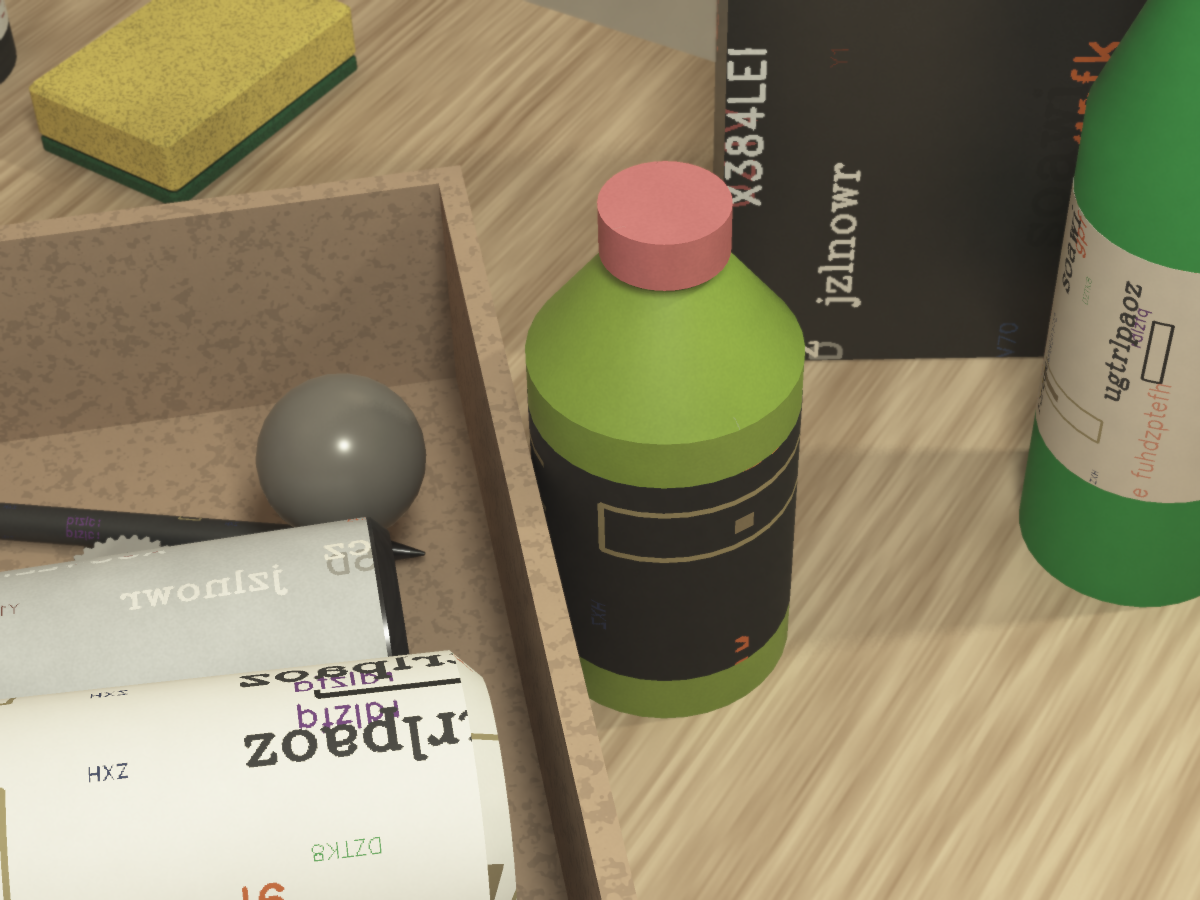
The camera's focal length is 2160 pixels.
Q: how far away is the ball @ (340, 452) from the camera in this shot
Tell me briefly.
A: The camera is separated from the ball @ (340, 452) by 52.7 centimeters.
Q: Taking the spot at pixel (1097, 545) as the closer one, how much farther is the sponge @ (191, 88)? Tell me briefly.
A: Depth-wise, the sponge @ (191, 88) exceeds the spot at pixel (1097, 545) by 14.4 centimeters.
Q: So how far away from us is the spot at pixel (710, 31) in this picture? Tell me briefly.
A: The spot at pixel (710, 31) sits 205.2 centimeters from the camera.
